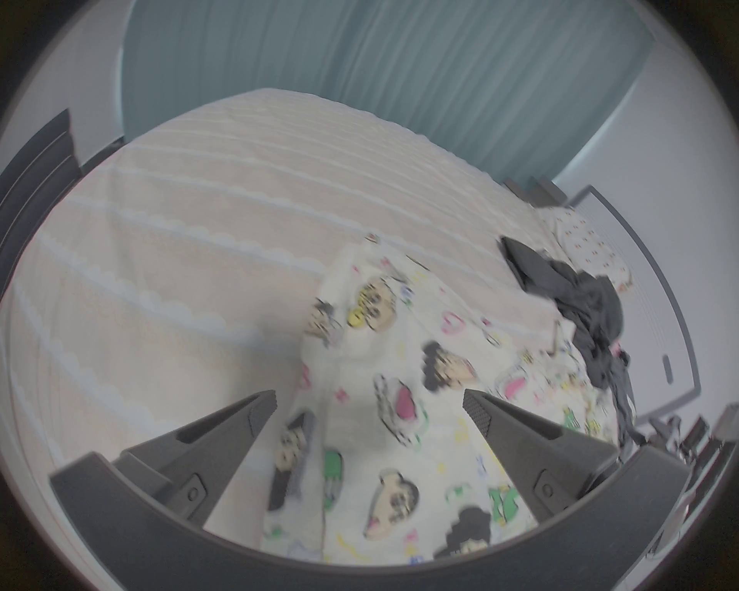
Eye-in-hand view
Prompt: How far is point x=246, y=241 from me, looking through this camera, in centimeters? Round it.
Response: approximately 16 centimeters

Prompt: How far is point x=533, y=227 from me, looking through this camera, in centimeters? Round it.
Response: approximately 67 centimeters

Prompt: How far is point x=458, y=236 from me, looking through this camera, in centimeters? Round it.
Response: approximately 31 centimeters

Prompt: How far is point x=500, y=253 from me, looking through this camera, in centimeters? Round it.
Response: approximately 35 centimeters

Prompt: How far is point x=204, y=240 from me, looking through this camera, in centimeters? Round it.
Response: approximately 14 centimeters

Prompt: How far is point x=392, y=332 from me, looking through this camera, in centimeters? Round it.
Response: approximately 15 centimeters

